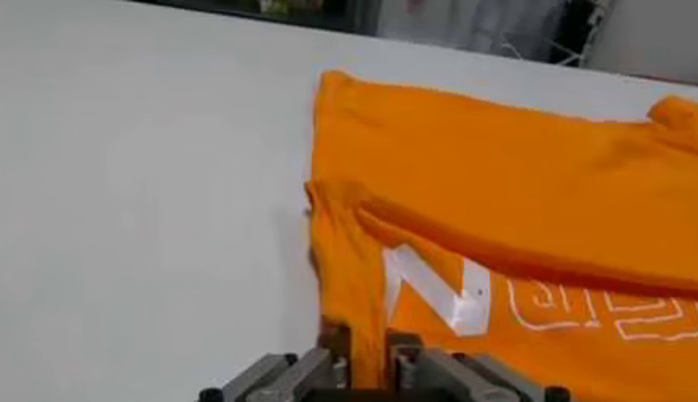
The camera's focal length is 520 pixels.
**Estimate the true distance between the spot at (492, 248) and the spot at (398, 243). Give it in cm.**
5.2 centimetres

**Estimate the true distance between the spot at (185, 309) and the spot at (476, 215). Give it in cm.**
18.3 centimetres

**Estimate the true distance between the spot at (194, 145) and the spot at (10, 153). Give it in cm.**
10.5 centimetres

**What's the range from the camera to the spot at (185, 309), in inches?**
9.0 inches

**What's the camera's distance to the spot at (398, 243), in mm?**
285 millimetres

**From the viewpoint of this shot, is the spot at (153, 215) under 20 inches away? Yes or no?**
Yes

